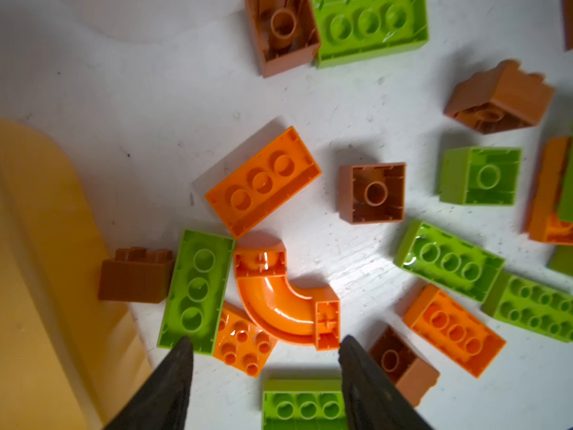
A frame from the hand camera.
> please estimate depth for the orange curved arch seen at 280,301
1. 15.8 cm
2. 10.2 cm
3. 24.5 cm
1
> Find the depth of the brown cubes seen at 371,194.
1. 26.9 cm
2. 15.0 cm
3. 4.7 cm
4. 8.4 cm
2
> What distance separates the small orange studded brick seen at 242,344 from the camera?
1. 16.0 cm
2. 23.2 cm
1
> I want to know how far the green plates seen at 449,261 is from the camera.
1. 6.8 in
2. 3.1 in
1
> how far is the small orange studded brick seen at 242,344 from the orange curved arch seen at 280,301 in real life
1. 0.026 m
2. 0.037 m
2
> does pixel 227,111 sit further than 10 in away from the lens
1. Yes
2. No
2
